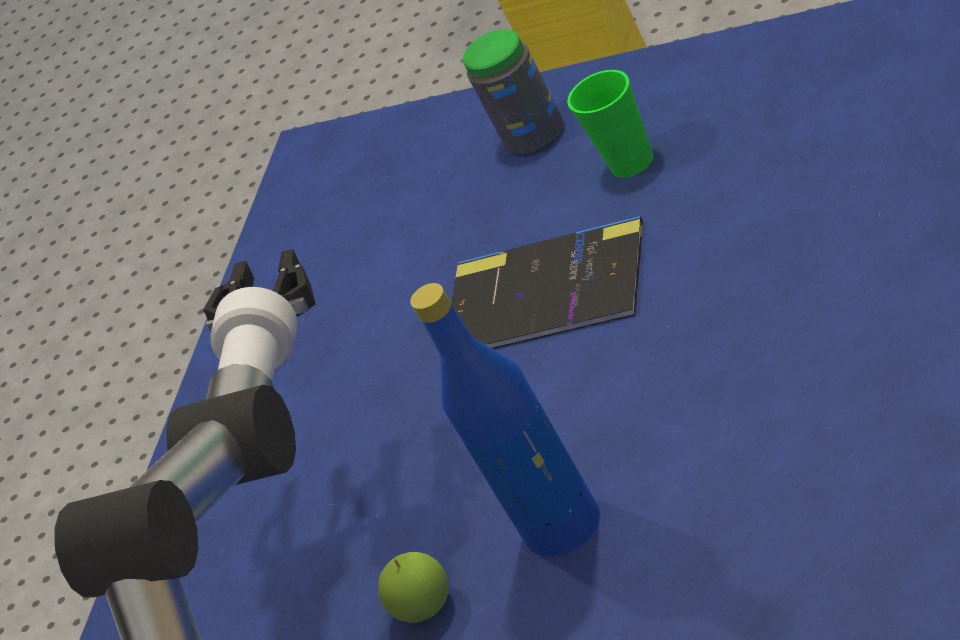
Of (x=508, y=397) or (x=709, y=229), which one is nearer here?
(x=508, y=397)

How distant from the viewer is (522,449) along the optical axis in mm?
1834

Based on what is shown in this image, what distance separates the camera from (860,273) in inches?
79.60

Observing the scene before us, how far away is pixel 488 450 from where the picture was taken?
1831 millimetres

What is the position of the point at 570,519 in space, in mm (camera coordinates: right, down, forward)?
(81, 180, 1895)

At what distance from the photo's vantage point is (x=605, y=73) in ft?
7.422

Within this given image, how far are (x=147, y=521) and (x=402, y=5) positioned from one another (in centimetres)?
306.6

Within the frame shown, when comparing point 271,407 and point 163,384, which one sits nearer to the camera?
point 271,407

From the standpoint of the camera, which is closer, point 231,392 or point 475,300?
point 231,392

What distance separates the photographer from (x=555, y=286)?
7.172ft

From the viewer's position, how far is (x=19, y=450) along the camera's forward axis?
3.969 metres

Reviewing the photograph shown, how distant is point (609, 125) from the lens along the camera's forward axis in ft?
7.316

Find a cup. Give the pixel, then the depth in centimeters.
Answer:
[612,121], 222.7 centimeters

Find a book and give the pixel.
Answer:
(551, 285)

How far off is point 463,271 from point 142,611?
0.718 m

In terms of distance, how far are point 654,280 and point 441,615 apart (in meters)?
0.434

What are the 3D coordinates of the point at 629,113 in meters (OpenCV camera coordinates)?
(0.159, -0.219, 2.234)

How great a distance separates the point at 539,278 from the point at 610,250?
8.0 centimetres

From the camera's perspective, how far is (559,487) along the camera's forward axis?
73.77 inches
